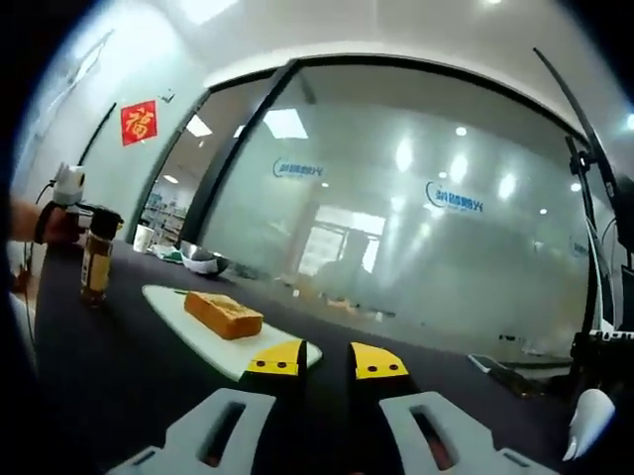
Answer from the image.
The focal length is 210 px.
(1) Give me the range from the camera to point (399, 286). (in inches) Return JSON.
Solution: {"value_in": 26}
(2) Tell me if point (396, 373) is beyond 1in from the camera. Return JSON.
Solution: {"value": true}
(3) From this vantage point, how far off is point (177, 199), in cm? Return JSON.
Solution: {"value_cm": 114}
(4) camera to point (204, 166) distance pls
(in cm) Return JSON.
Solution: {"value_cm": 113}
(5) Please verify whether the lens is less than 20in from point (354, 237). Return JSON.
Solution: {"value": false}
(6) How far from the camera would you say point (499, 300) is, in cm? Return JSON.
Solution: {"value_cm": 55}
